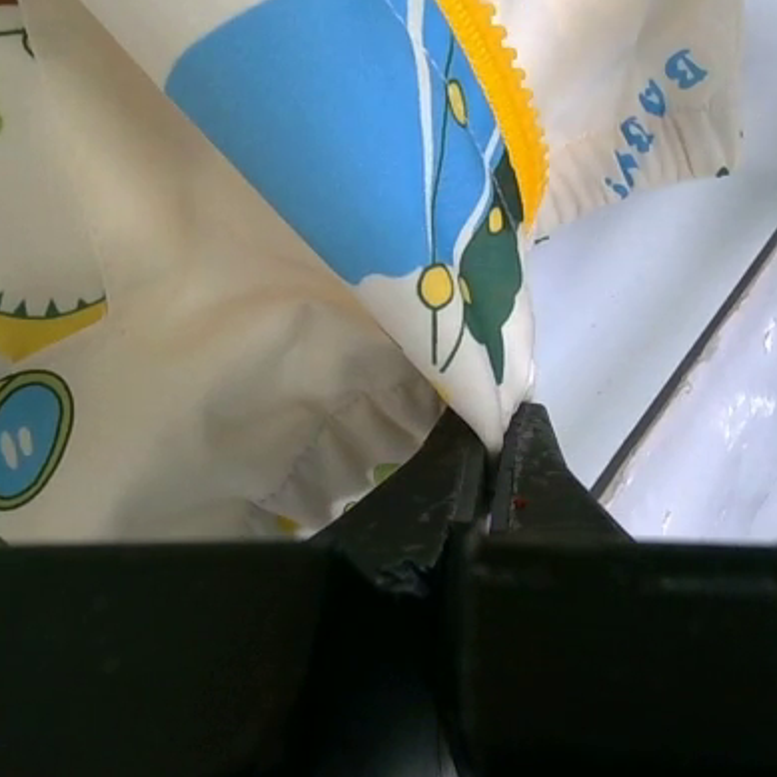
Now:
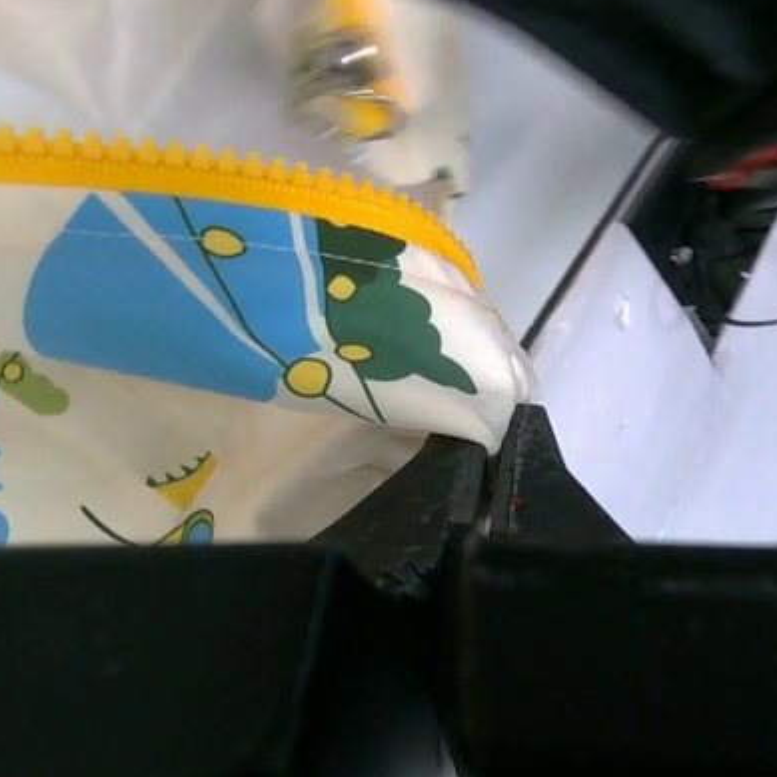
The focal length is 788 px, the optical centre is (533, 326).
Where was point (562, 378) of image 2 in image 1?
[719, 384]
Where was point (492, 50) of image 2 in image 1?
[748, 34]
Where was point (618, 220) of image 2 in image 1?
out of view
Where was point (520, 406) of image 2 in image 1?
on the gripper
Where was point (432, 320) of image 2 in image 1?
moved
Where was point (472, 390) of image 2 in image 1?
moved
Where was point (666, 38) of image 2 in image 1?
out of view
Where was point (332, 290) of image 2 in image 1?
moved
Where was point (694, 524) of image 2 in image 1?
hidden
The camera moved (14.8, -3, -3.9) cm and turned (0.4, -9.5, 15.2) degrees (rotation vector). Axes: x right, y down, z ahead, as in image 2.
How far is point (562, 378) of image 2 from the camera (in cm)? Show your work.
Same point in image 1: (719, 384)
Lens distortion: small
With the camera's turn undone = (719, 384) rotated by (-0.4, 9.5, -15.2) degrees = (873, 321)
Disparity in x = 873 - 562 = 311 px
Pixels from centre = 873 - 533 = 340 px
Depth = (focal length * move right - pixels from centre * move ahead) / disparity = (788 * 14.8 - 340 * (-3.9)) / 311 = (11662.4 - (-1326)) / 311 = 12988.4 / 311 = 41.8 cm
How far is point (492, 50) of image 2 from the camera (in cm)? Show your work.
Same point in image 1: (748, 34)
Lens distortion: small
With the camera's turn undone = (748, 34) rotated by (-0.4, 9.5, -15.2) degrees = (804, -41)
Disparity in x = 804 - 492 = 312 px
Pixels from centre = 804 - 533 = 271 px
Depth = (focal length * move right - pixels from centre * move ahead) / disparity = (788 * 14.8 - 271 * (-3.9)) / 312 = (11662.4 - (-1056.9)) / 312 = 12719.3 / 312 = 40.8 cm
